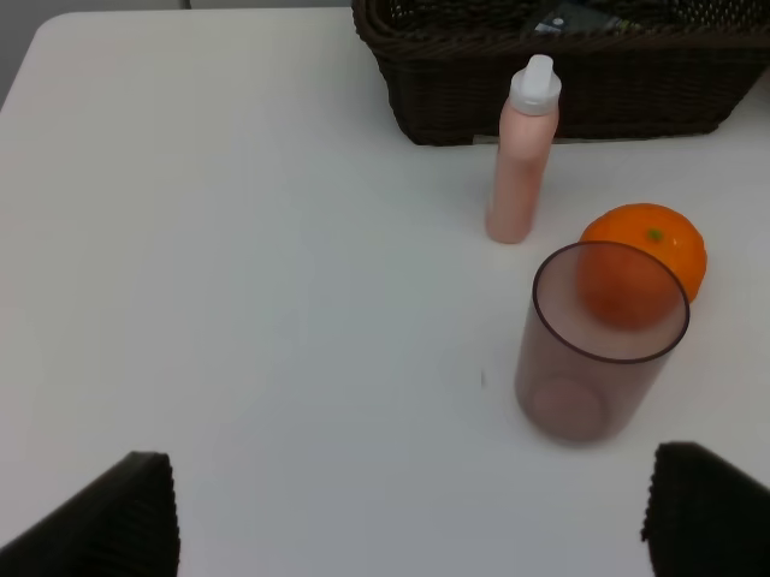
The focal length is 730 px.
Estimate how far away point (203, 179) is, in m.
0.520
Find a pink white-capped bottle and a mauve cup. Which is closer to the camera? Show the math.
Pink white-capped bottle: pixel (526, 152), depth ≈ 42.6 cm
Mauve cup: pixel (598, 340), depth ≈ 38.6 cm
Comparison: 38.6 < 42.6
Closer to the camera: mauve cup
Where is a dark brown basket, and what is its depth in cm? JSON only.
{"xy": [674, 90], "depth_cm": 49.8}
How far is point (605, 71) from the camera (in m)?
0.478
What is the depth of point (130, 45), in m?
0.609
